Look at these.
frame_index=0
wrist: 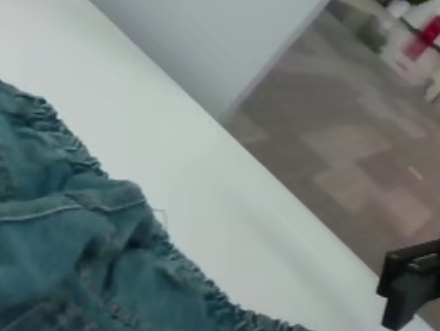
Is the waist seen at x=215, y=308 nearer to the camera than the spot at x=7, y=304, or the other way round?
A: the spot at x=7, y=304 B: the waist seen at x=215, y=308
A: the spot at x=7, y=304
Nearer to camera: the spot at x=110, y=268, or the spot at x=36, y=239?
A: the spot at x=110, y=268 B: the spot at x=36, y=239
B: the spot at x=36, y=239
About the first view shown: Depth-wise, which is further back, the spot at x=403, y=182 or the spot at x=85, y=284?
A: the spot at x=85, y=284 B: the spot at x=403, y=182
B: the spot at x=403, y=182
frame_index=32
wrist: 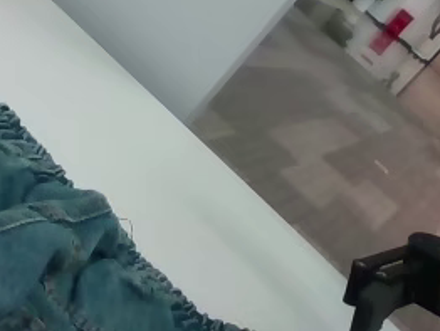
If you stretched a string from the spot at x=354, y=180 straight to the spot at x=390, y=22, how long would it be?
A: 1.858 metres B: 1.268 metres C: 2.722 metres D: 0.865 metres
A: 1.858 metres
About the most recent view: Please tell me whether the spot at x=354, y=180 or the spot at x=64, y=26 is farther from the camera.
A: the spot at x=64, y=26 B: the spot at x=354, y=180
B: the spot at x=354, y=180
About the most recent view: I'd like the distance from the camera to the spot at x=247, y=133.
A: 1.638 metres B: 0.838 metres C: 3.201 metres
C: 3.201 metres
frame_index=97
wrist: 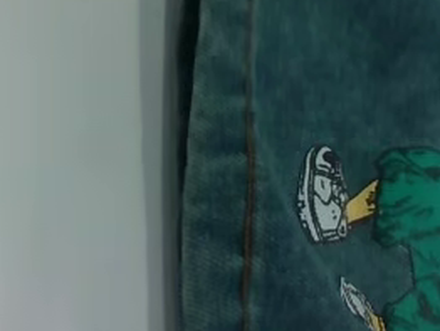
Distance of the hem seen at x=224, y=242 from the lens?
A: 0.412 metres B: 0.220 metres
B: 0.220 metres
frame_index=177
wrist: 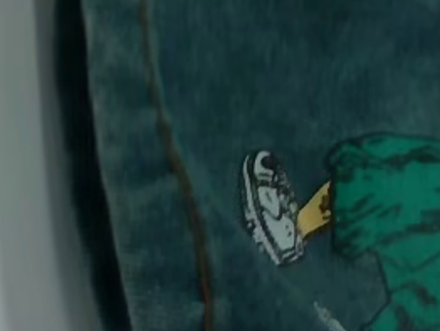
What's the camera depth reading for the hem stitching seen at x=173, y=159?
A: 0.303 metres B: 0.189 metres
B: 0.189 metres
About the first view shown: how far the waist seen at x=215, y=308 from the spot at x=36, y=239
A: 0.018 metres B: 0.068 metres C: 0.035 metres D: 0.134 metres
D: 0.134 metres
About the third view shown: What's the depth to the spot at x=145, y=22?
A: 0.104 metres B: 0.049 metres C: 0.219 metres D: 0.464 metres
C: 0.219 metres
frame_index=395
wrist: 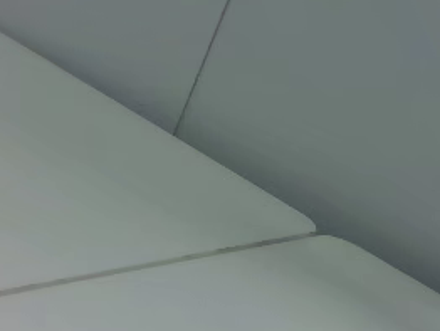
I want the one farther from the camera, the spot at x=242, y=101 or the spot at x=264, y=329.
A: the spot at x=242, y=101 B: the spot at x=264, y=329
A: the spot at x=242, y=101
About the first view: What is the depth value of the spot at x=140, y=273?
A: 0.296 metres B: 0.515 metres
B: 0.515 metres
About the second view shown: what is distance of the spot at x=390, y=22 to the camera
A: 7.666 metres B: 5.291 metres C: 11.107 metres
B: 5.291 metres
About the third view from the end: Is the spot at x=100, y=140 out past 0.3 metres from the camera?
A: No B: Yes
A: No
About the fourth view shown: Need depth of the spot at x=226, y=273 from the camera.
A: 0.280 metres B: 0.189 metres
B: 0.189 metres
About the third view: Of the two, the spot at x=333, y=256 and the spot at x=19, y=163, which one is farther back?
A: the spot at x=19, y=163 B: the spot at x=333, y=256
B: the spot at x=333, y=256
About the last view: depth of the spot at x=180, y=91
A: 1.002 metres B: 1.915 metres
A: 1.002 metres
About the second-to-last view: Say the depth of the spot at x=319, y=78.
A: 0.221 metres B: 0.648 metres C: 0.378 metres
A: 0.221 metres
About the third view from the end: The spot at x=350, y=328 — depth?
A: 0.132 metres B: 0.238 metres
B: 0.238 metres
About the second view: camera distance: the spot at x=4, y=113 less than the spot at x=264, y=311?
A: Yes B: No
A: Yes
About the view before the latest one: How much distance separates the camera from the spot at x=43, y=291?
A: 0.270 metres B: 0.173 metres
B: 0.173 metres
